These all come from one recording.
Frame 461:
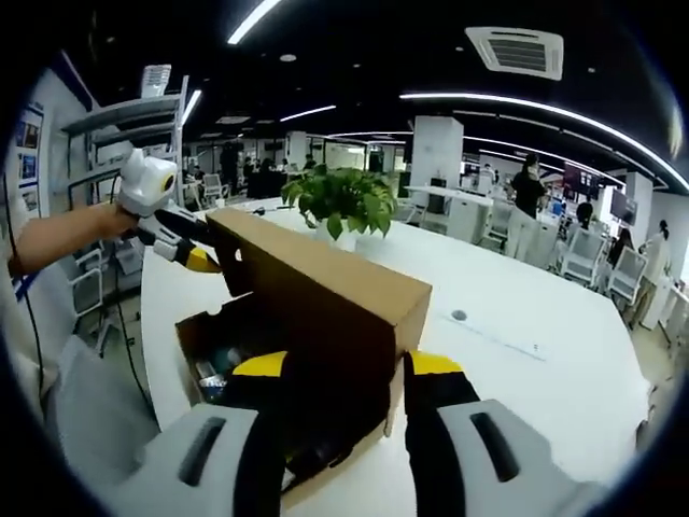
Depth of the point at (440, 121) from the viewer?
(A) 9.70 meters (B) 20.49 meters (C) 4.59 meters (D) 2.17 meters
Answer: (C) 4.59 meters
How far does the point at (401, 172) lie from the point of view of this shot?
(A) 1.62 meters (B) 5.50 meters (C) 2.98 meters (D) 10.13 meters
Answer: (B) 5.50 meters
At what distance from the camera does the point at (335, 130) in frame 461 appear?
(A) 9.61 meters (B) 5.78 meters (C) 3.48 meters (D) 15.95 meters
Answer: (B) 5.78 meters
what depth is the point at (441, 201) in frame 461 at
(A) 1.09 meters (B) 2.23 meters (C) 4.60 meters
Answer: (C) 4.60 meters
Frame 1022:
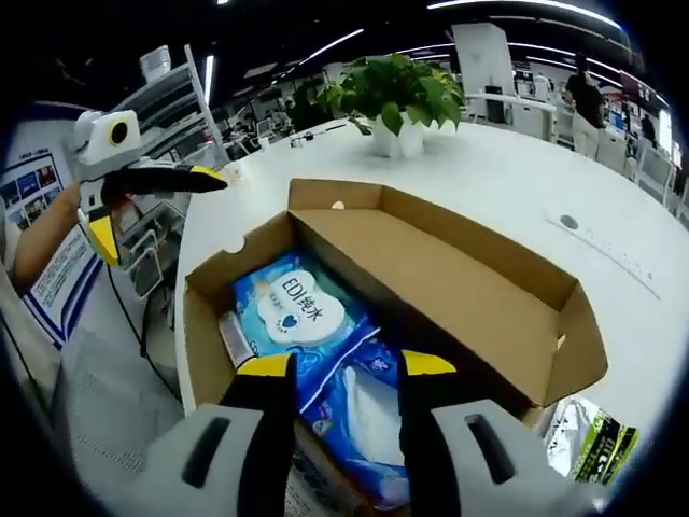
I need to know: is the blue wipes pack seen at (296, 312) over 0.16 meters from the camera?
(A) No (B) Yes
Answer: (B) Yes
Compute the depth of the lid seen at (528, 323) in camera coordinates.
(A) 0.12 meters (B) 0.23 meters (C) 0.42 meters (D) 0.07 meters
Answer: (A) 0.12 meters
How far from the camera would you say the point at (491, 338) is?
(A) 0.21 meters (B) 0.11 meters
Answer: (B) 0.11 meters
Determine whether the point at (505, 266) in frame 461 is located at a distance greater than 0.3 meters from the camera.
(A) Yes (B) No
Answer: (A) Yes
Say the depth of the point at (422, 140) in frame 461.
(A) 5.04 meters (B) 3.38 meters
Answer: (A) 5.04 meters
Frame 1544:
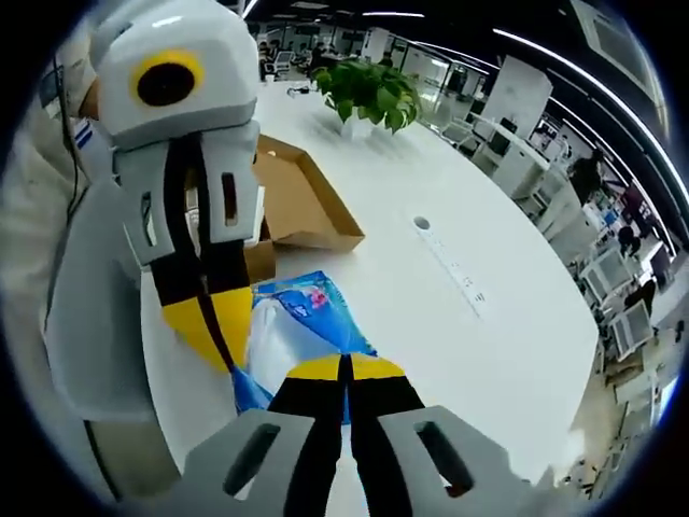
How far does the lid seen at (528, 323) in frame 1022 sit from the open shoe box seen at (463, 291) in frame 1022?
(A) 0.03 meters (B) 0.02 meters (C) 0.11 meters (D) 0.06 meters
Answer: (D) 0.06 meters
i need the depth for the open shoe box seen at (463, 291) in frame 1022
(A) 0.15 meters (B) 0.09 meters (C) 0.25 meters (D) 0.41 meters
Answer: (A) 0.15 meters
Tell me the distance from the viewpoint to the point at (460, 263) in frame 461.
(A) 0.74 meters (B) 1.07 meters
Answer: (A) 0.74 meters
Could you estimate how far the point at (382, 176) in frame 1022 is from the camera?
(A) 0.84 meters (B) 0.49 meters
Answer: (B) 0.49 meters
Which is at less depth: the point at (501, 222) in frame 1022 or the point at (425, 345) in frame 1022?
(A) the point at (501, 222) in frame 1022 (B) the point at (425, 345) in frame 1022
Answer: (B) the point at (425, 345) in frame 1022
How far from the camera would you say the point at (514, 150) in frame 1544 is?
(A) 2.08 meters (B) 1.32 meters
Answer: (A) 2.08 meters
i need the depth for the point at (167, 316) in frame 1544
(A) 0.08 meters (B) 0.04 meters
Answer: (A) 0.08 meters
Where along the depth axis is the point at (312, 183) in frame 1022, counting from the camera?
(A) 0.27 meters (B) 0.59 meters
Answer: (A) 0.27 meters
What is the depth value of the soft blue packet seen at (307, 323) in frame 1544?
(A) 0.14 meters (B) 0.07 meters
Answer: (A) 0.14 meters
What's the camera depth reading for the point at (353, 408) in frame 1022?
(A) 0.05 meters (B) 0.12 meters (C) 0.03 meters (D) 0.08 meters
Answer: (B) 0.12 meters
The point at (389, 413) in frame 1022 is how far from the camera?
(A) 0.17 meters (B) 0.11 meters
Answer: (B) 0.11 meters
